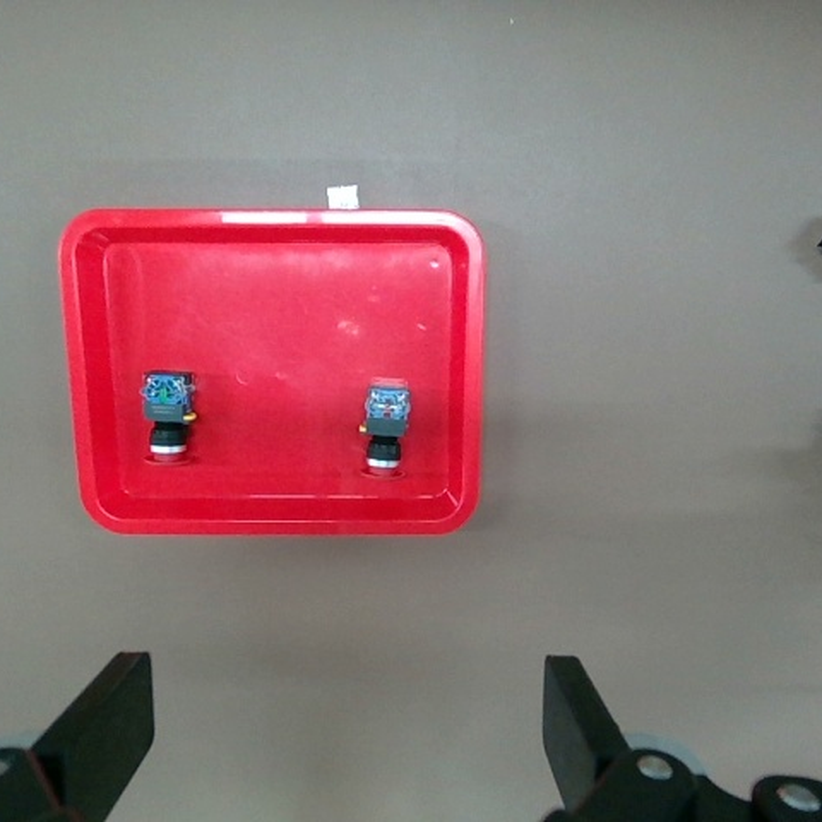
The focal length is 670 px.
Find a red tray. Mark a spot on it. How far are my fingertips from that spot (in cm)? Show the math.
Where the fingertips would meet: at (350, 669), depth ≈ 16.4 cm
Red tray: at (286, 309), depth ≈ 54.7 cm
Forward = object depth − fingertip depth = 54.7 − 16.4 = 38.3 cm
Right of the fingertips ≈ -7.6 cm
Down from the fingertips ≈ -15.2 cm
Straight-line distance = √(forward² + right² + down²) = √(38.3² + (-7.6)² + (-15.2)²) = 41.9 cm
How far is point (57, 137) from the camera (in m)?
0.519
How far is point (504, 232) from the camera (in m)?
0.538
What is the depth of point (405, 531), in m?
0.558
